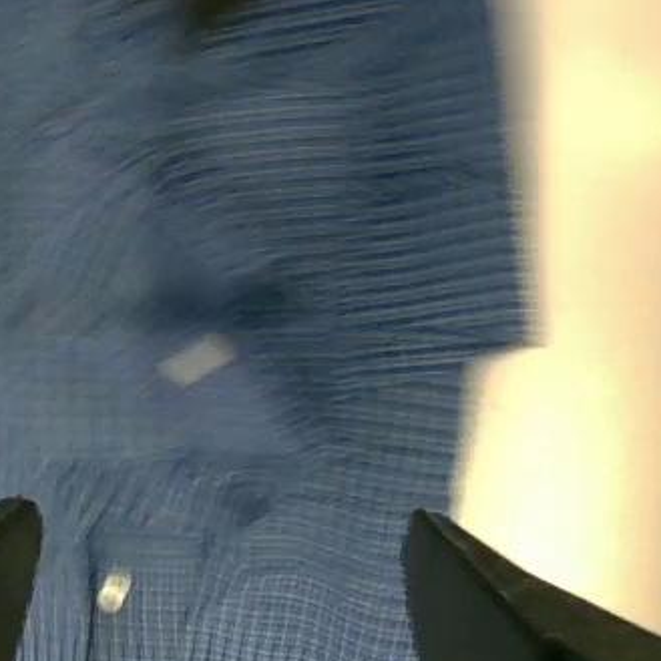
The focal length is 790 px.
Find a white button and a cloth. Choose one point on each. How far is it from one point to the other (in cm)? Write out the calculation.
White button: pixel (211, 350), depth ~ 33.5 cm
Cloth: pixel (171, 280), depth ~ 33.0 cm
Gap across the image ~ 3.3 cm
Depth gap = 33.5 - 33.0 = 0.5 cm
Total distance = sqrt(gap across the image**2 + depth gap**2) = sqrt(3.3**2 + 0.5**2) = 3.3 cm
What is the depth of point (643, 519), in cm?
34.7
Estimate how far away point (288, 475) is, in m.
0.346
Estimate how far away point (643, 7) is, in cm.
31.5
